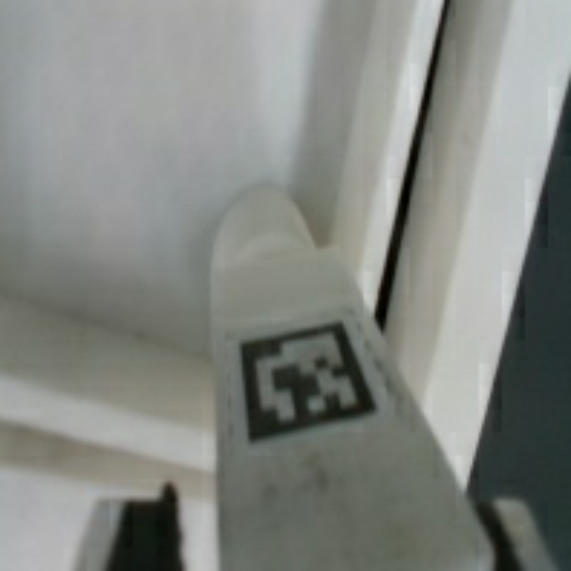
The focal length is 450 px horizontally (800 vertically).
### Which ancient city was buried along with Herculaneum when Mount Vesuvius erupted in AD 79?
Pompeii was buried in that eruption.

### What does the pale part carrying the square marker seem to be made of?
Probably plastic

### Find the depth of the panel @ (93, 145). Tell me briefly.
Its depth is about 12.7 centimetres.

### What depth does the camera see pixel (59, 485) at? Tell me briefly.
The camera is 11.7 centimetres from pixel (59, 485).

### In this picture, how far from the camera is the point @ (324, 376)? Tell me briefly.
Somewhere near 7.6 centimetres.

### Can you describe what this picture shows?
A pale gripper part with a square black-and-white marker on it reaches toward a white panelled surface with raised edges, with a dark area at the right.

